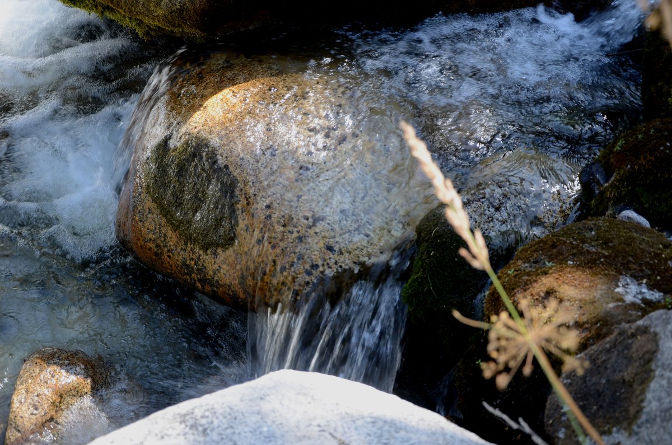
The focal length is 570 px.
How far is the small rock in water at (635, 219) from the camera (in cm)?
284.0
